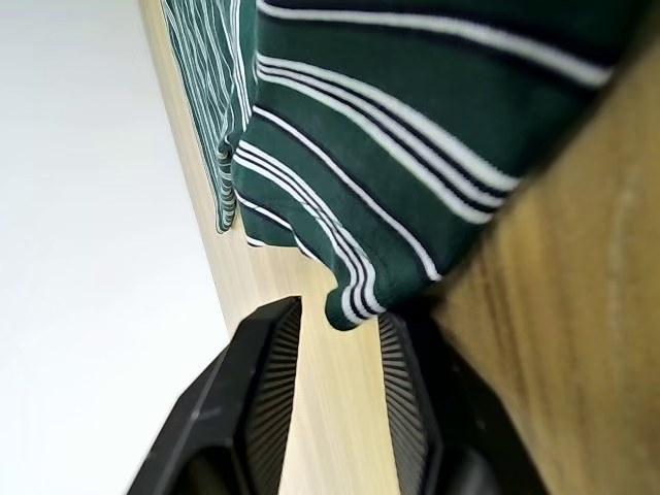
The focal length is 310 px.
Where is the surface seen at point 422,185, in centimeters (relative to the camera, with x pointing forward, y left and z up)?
(7.3, -2.1, 1.9)

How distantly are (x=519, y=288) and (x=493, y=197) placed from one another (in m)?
0.021

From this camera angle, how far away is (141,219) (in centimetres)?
60.5

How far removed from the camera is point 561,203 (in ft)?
0.200

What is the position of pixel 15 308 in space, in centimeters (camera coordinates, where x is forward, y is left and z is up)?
(50.6, 52.2, -6.7)

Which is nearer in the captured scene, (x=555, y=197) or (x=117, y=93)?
(x=555, y=197)

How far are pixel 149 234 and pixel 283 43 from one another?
622 mm

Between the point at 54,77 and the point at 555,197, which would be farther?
the point at 54,77

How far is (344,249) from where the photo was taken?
94mm

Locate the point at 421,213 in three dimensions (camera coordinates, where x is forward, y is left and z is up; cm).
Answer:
(7.4, -2.1, 1.3)

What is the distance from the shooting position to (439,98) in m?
0.066

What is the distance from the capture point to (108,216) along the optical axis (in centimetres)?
57.9

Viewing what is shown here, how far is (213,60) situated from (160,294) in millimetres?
526

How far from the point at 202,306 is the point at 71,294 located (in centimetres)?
21.4

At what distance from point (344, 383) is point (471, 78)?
14.3cm

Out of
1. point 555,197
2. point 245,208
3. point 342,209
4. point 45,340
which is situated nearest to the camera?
point 555,197

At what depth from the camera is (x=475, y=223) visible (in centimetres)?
6.9

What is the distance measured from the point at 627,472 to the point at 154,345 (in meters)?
0.682

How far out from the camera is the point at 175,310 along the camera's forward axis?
24.50 inches

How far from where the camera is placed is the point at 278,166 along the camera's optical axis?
11.9 centimetres

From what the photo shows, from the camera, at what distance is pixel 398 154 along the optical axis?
7.5 centimetres

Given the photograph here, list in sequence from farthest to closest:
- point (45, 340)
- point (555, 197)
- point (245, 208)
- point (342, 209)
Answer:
point (45, 340)
point (245, 208)
point (342, 209)
point (555, 197)
